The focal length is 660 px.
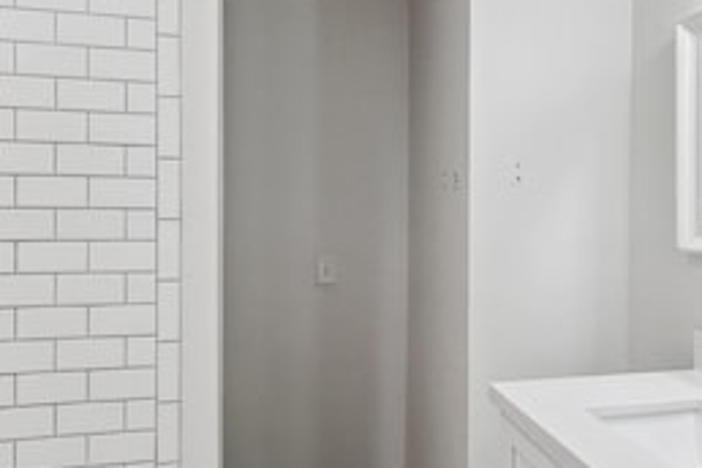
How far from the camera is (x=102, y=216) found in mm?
1769

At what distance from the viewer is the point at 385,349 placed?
293cm

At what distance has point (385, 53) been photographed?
2.89 m

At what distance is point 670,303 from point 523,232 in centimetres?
45

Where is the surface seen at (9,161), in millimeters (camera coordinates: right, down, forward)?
(-812, -180, 1731)

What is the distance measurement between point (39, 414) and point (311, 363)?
1.30 m

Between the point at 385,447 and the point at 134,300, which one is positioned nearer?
the point at 134,300

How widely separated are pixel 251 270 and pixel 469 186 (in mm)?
1287

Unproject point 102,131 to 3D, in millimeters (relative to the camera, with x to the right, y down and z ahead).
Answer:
(-609, -261, 1757)

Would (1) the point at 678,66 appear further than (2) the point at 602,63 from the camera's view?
No

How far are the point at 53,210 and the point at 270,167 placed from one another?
1.20 meters

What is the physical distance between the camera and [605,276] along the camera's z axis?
1.92 metres

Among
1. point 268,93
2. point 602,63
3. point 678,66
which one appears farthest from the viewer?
point 268,93

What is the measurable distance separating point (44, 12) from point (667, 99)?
5.34 feet

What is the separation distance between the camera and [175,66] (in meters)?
1.77

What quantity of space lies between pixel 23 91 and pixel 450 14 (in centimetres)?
123

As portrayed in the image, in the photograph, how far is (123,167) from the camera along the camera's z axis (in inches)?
69.7

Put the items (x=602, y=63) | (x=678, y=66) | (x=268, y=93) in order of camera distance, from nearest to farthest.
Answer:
(x=678, y=66) < (x=602, y=63) < (x=268, y=93)

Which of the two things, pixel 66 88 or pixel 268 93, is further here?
pixel 268 93

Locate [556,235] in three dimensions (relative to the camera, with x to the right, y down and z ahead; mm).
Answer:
(619, 2, 1893)

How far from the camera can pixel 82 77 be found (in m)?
1.74

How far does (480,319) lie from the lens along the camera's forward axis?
1860 millimetres

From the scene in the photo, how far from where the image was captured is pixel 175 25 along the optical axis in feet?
5.77
